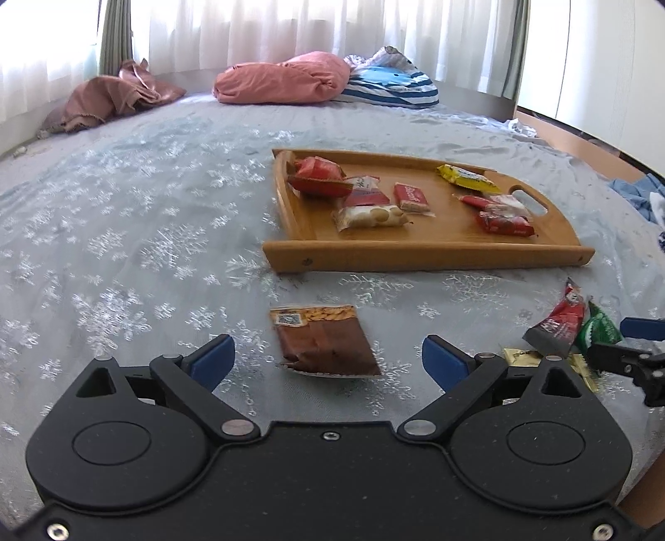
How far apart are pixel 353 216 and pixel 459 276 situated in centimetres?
10.7

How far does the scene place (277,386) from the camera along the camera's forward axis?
151 mm

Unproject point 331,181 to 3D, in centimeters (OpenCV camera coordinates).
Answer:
(0.0, -7.9, 29.6)

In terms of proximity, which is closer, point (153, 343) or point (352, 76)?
point (153, 343)

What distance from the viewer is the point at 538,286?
24.8 centimetres

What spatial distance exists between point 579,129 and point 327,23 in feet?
4.429

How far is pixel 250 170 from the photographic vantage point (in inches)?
14.86

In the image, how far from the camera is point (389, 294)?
0.220m

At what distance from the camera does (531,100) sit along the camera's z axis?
1242 mm

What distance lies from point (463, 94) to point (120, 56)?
76.03 inches

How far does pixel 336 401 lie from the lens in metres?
0.148

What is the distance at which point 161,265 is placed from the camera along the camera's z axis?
219mm

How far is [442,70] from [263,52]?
98.8 centimetres

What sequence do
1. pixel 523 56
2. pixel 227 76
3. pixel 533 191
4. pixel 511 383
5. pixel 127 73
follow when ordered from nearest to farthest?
pixel 511 383
pixel 533 191
pixel 227 76
pixel 127 73
pixel 523 56

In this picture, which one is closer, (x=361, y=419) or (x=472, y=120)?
(x=361, y=419)

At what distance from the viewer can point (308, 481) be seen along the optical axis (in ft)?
0.149

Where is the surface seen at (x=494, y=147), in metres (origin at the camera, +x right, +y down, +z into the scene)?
(0.465, -0.328, 0.757)
